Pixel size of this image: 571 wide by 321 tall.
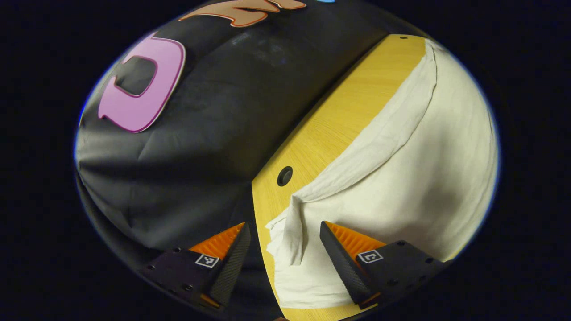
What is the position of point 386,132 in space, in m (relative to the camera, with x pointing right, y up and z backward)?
(0.145, 0.050, -0.162)

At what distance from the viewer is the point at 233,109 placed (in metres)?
0.279

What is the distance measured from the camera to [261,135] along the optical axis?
0.365 m

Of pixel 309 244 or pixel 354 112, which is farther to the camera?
pixel 354 112

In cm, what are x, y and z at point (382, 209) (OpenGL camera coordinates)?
(10.6, -5.7, -12.3)

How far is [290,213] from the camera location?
8.45 inches

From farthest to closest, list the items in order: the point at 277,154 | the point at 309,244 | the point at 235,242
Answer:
the point at 277,154 > the point at 309,244 > the point at 235,242

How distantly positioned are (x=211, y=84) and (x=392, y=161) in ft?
1.125

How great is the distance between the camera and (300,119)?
395mm

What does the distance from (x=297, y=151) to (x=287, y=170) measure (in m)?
0.057

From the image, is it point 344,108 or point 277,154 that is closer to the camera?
point 344,108

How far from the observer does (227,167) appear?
0.384 meters

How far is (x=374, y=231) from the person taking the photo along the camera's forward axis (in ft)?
0.379

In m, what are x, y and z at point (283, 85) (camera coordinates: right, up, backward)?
(-0.005, 0.207, -0.290)

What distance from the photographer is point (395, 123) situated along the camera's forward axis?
15.5cm

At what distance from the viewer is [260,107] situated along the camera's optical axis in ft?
1.005

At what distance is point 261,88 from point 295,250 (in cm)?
35.5

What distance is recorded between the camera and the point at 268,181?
0.390m

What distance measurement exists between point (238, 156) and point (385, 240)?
37.9cm

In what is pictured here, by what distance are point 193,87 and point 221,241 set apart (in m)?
0.301

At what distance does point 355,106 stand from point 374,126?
9.8 centimetres

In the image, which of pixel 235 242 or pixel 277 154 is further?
pixel 277 154

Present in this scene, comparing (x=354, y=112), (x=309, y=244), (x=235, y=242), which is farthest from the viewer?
(x=354, y=112)
